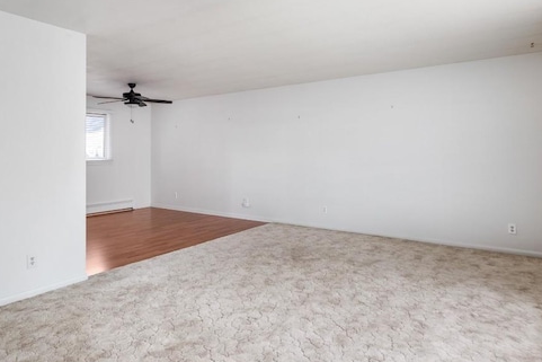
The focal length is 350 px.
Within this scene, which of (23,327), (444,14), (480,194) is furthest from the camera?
(480,194)

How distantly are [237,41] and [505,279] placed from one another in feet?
12.1

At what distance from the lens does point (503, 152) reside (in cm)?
445

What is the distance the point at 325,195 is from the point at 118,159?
4.77m

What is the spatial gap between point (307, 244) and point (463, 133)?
260 cm

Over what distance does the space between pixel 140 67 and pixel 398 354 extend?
4.48 meters

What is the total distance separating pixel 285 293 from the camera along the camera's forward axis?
321 centimetres

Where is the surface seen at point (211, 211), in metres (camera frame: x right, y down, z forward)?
(-1.28, 0.65, 7.41)

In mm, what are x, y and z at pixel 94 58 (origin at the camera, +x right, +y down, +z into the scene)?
(-2221, -1543, 4248)

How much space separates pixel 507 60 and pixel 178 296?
15.5ft

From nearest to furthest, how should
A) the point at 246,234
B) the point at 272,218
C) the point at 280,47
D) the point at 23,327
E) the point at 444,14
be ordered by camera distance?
the point at 23,327 < the point at 444,14 < the point at 280,47 < the point at 246,234 < the point at 272,218

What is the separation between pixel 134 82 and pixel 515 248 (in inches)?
240

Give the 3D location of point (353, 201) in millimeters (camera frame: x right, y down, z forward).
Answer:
(1328, 323, 5640)

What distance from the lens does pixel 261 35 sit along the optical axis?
3487 millimetres

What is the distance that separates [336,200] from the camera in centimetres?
580

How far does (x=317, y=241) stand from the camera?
5060 mm

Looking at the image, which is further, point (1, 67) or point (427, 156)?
point (427, 156)

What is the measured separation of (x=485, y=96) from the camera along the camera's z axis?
451 cm

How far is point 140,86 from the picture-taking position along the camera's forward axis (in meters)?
6.06

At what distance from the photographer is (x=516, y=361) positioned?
2.18m

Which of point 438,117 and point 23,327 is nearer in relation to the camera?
point 23,327

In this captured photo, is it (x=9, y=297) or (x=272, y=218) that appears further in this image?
(x=272, y=218)

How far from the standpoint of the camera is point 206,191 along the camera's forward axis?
294 inches
